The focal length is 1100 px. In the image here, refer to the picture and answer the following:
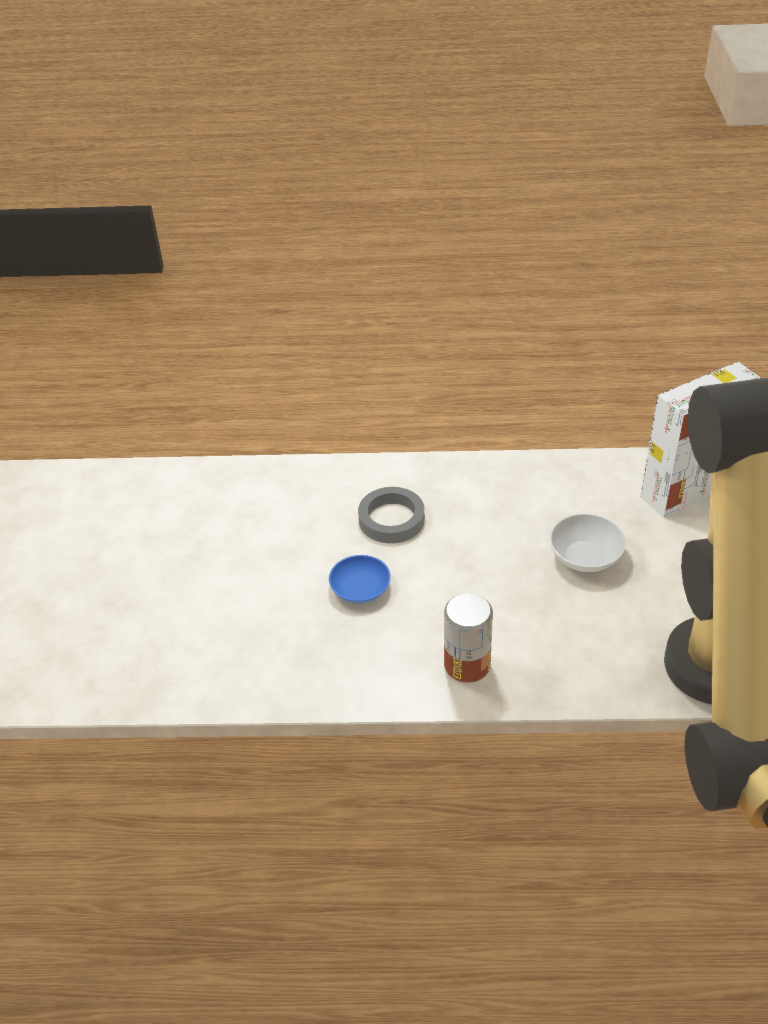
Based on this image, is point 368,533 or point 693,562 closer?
point 693,562

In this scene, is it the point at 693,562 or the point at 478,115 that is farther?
the point at 478,115

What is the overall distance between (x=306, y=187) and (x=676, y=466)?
8.423 ft

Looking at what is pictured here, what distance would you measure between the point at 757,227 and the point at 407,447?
61.64 inches

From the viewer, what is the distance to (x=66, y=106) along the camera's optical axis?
176.23 inches

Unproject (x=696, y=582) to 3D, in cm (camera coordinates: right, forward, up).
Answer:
(40.2, 141.4, -9.1)

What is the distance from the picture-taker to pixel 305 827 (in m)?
2.089

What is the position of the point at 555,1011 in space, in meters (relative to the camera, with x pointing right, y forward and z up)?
(0.285, 1.828, -0.829)

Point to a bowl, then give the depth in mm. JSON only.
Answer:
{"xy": [359, 578], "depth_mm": 1694}

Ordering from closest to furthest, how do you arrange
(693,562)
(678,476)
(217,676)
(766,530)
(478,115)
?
(766,530)
(693,562)
(217,676)
(678,476)
(478,115)

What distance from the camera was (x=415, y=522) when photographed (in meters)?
1.749

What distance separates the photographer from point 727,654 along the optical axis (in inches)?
51.70

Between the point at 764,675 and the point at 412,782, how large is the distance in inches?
39.24

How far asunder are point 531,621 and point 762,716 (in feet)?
1.328

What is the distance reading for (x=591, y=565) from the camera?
5.561 ft

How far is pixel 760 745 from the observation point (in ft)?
4.262

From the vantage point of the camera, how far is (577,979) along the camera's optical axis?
1.864 m

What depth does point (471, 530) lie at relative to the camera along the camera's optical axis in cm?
176.5
